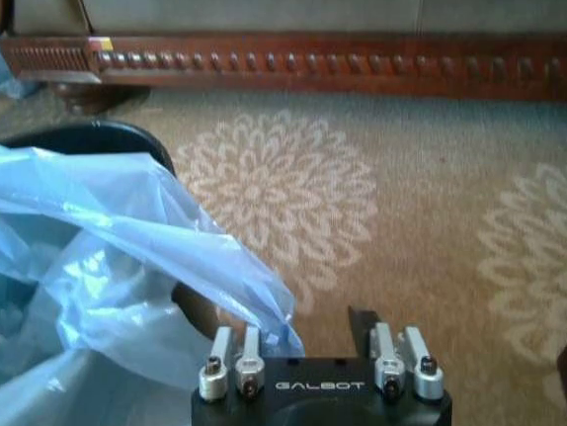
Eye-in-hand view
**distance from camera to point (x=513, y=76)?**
Approx. 52.5 cm

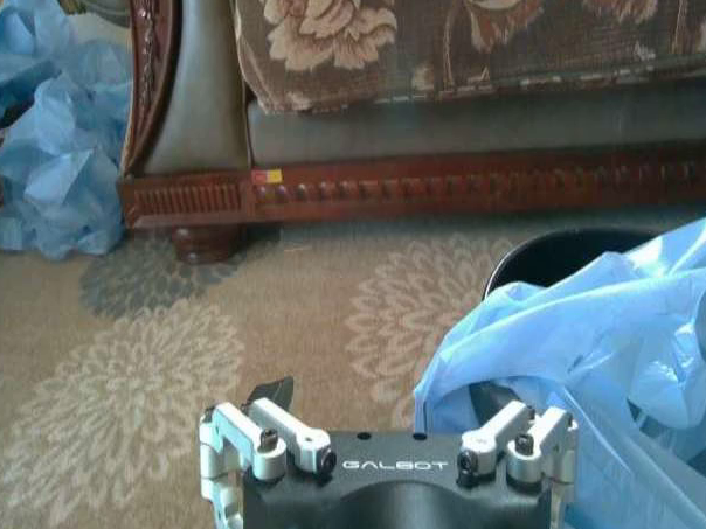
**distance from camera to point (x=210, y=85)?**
Approx. 65.5 cm

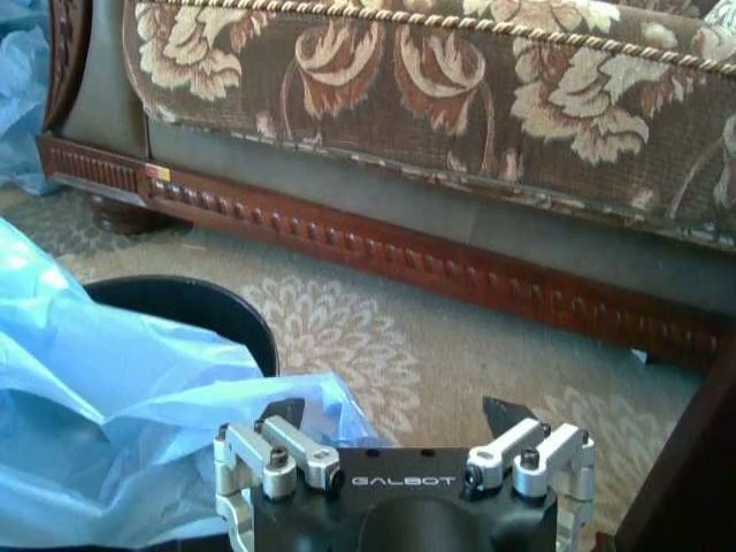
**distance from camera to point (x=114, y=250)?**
Approx. 84.2 cm

